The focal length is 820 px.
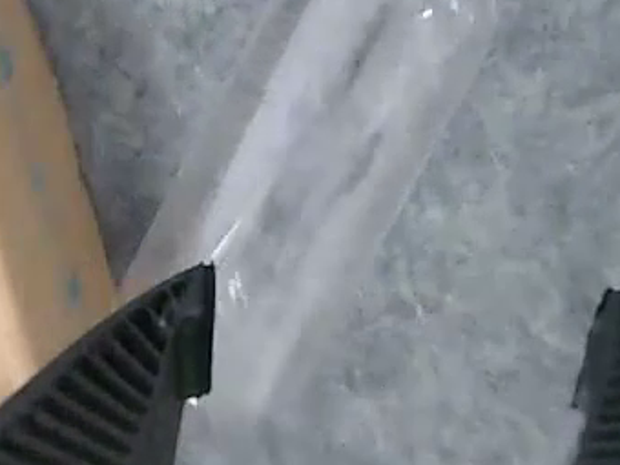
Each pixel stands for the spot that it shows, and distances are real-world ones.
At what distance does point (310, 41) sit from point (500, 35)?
0.138 ft

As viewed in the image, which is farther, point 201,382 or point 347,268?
point 347,268

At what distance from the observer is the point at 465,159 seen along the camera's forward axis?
18.5 cm

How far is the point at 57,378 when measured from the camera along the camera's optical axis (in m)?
0.105

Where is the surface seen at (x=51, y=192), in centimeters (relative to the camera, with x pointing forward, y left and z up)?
(16.6, 5.2, 0.8)

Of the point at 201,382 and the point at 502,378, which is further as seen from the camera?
the point at 502,378

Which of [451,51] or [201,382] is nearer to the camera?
[201,382]

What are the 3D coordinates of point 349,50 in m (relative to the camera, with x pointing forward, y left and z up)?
(0.182, -0.009, 0.041)

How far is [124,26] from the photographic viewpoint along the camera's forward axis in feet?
0.607

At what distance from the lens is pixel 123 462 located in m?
0.097

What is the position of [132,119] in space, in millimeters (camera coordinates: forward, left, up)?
(188, 41, 26)

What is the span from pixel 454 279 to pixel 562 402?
0.037 m

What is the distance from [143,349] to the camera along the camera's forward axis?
11.6 cm

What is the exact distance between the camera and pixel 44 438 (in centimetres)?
9.7

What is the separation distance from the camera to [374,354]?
0.633ft

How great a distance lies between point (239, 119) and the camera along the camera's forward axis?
186 mm

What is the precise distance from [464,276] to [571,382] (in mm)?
34

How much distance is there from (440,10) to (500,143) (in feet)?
0.107

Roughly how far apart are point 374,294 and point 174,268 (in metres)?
0.047

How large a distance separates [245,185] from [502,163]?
0.058 metres

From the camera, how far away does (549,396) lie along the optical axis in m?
0.193
